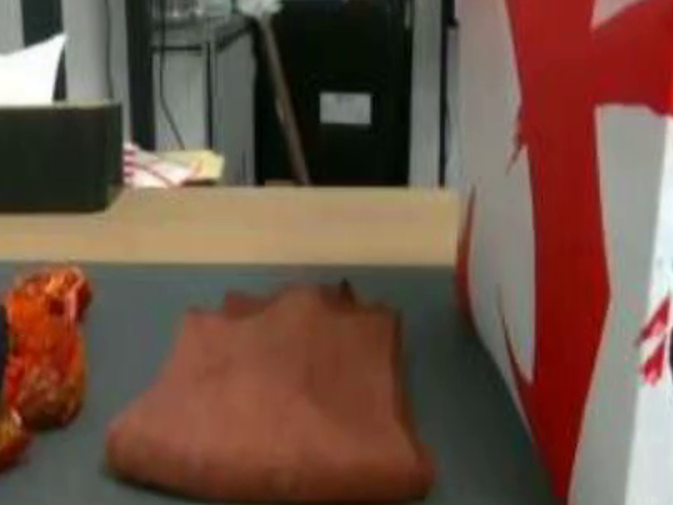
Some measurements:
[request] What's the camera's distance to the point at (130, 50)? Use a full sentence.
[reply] The point at (130, 50) has a depth from the camera of 139.1 centimeters.
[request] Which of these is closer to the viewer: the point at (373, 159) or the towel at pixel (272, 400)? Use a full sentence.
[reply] Looking at the point at (373, 159) and the towel at pixel (272, 400), what sits nearer the lens is the towel at pixel (272, 400).
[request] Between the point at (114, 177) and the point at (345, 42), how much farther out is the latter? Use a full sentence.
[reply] Along the optical axis, the point at (345, 42) is offset behind the point at (114, 177) by 199.5 centimeters.
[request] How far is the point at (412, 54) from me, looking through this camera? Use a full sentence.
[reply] The picture puts the point at (412, 54) at a depth of 284.8 centimeters.
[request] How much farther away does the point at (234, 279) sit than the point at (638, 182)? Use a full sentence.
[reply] From the viewpoint, the point at (234, 279) is farther than the point at (638, 182) by approximately 33.0 centimeters.
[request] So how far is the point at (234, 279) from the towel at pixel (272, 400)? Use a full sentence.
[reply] Between the point at (234, 279) and the towel at pixel (272, 400), the distance is 22.9 centimeters.
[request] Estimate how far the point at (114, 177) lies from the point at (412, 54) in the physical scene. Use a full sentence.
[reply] The estimated distance from the point at (114, 177) to the point at (412, 54) is 214.4 centimeters.
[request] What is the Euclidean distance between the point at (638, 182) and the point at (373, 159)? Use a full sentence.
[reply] The distance from the point at (638, 182) to the point at (373, 159) is 263.2 centimeters.
